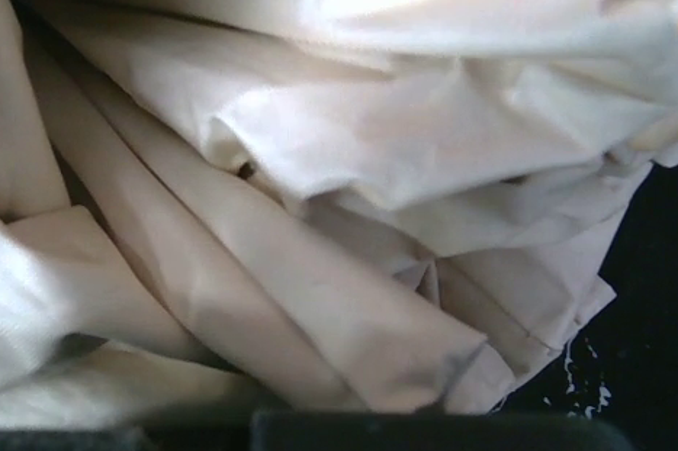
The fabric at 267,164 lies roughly 0.087 meters from the fingertips.
